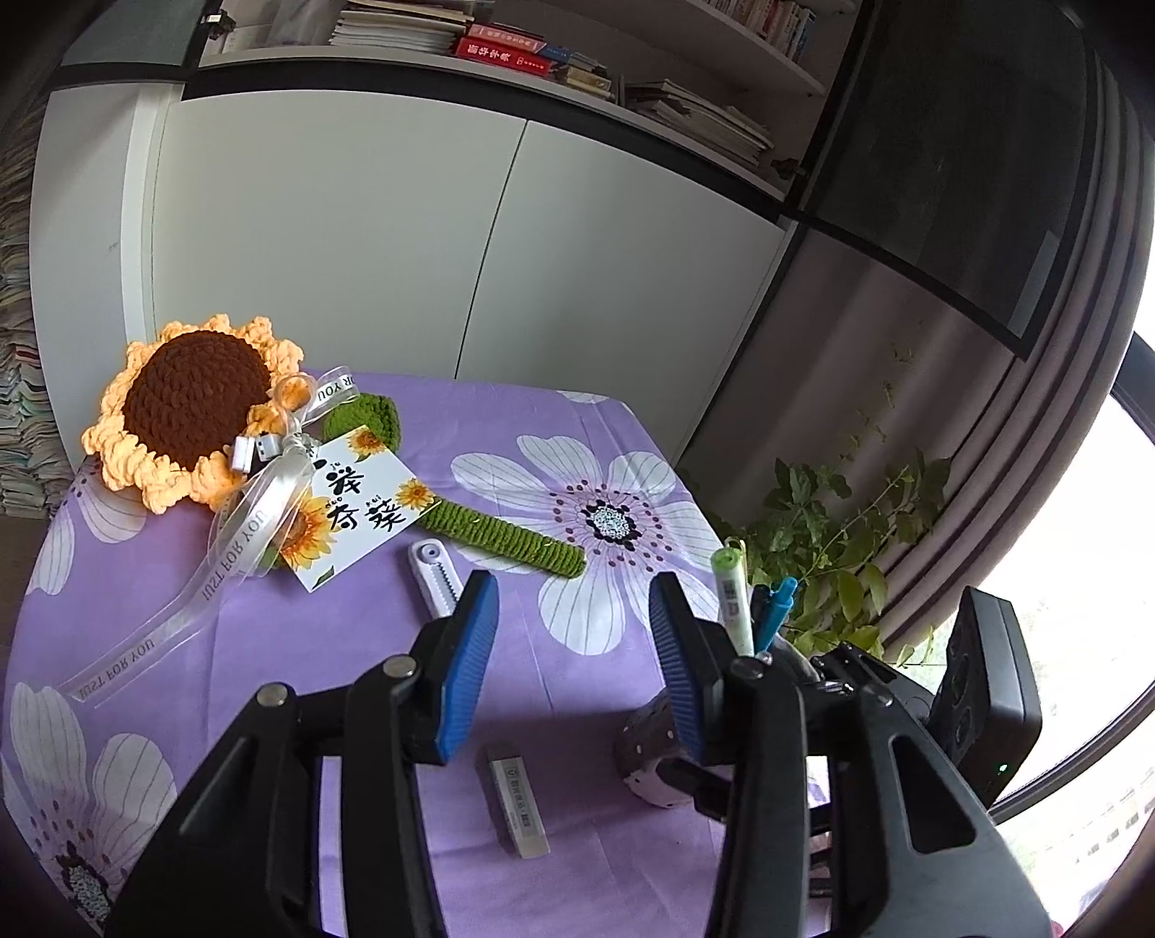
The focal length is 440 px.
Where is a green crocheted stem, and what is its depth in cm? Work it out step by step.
Location: (451, 519)
Edges: (426, 511), (584, 566)
Apparent size = √((584 − 426)² + (566 − 511)²) = 167 px
Physical size ≈ 11.4 cm
Depth = focal length × physical size / apparent size = 440 × 11.4 / 167 = 30.0 cm
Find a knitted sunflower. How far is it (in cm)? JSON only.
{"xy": [214, 359], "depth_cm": 23.1}
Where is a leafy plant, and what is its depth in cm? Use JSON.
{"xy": [803, 539], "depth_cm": 56.7}
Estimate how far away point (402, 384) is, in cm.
42.6
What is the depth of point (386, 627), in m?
0.231
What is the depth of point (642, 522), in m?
0.387
